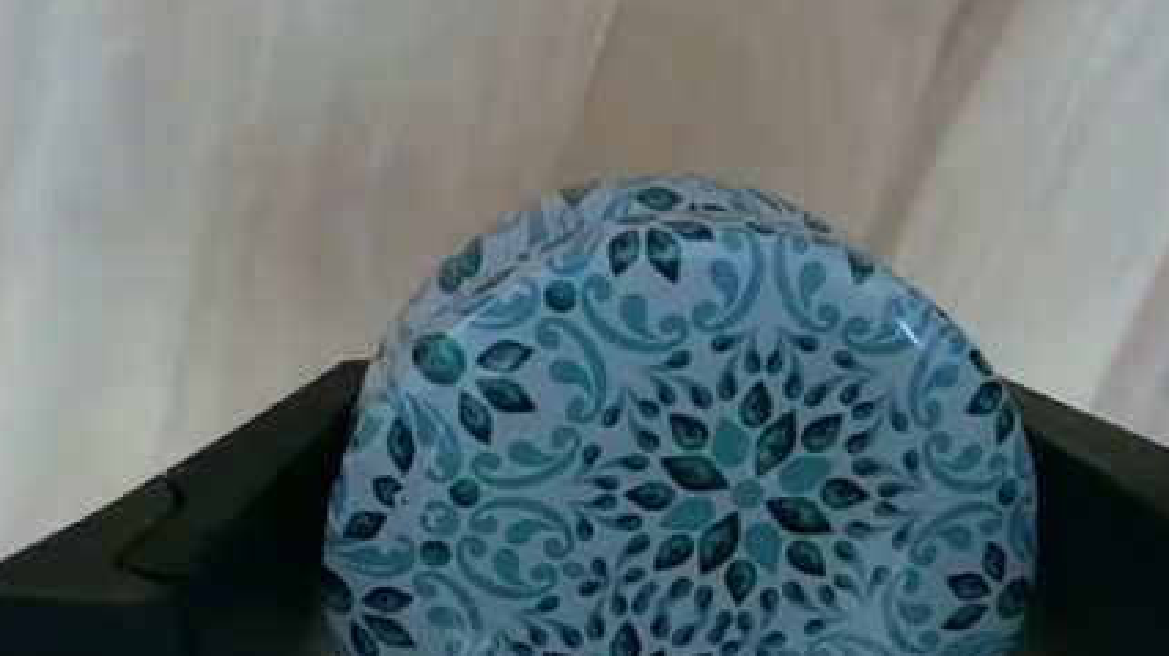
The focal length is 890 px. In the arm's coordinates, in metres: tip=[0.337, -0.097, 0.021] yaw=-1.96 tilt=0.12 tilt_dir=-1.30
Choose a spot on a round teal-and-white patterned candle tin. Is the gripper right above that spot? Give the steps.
Round teal-and-white patterned candle tin: at (679, 448)
Spot straight below the gripper: (629, 386)
Offset right in the picture ~ -0.002 m
Offset up in the picture ~ 0.011 m, ignoring height (the point only appears below the landing spot because of the viewpoint)
Picture right, in the arm's axes = (cos(yaw), sin(yaw)) = (cos(-1.96), sin(-1.96)) = (-0.379, -0.925)
Picture up, in the arm's axes = (-sin(yaw), cos(yaw)) = (0.925, -0.379)
Move = offset right * picture right + offset up * picture up = -0.002 * (-0.379, -0.925) + 0.011 * (0.925, -0.379) = (0.011, -0.002) m
Goal = tip + move = (0.337, -0.097) + (0.011, -0.002) = (0.348, -0.099) m
Distance to move = sqrt(0.011**2 + (-0.002)**2) = 0.011 m
Lined up (within 0.02 m)? 0.011 < 0.02, so yes
